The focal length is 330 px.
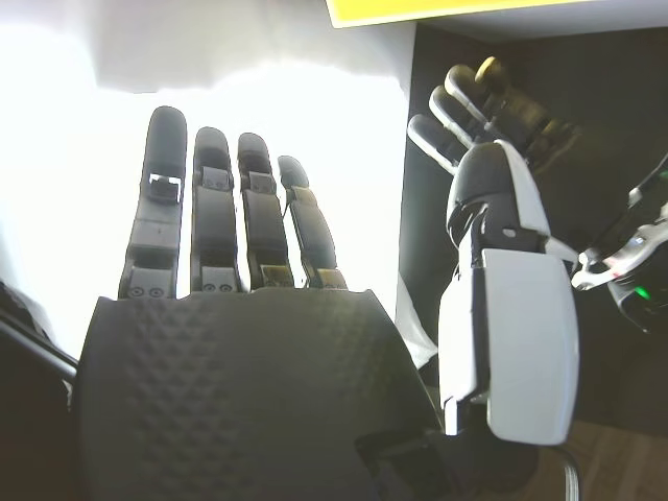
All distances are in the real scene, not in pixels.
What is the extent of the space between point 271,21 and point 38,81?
10.05 inches

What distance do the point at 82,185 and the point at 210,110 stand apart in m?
0.156

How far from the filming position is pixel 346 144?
0.495 metres

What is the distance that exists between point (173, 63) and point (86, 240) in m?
0.208

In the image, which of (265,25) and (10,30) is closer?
(10,30)

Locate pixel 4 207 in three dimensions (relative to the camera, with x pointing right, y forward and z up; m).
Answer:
(-0.306, 0.288, 0.057)

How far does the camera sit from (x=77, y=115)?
0.302m

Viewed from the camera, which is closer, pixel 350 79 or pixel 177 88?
pixel 177 88

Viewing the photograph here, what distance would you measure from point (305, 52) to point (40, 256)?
15.08 inches

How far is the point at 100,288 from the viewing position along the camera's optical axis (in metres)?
0.355

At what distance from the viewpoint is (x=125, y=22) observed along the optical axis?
0.305m

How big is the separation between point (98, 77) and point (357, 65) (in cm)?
32.6

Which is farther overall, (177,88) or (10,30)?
(177,88)

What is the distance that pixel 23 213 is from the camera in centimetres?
29.8

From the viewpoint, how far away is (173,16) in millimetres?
328

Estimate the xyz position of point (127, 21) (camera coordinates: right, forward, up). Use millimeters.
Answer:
(-203, 306, 242)

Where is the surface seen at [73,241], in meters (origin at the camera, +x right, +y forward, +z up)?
(-0.268, 0.328, 0.028)

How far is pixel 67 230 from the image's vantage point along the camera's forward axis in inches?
12.70

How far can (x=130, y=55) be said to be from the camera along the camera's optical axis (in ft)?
1.034

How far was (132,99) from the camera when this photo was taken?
0.326 meters

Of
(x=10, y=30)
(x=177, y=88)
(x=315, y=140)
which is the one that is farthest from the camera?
(x=315, y=140)

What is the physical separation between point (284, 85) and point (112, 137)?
210 millimetres

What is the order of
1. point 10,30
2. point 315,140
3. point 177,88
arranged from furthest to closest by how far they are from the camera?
1. point 315,140
2. point 177,88
3. point 10,30
